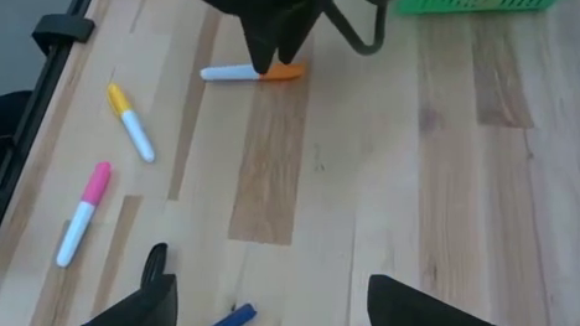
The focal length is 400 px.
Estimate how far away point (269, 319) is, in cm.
26.7
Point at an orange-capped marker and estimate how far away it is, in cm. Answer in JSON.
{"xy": [289, 72], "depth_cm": 34.0}
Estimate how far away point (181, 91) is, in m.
0.35
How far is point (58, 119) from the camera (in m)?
0.35
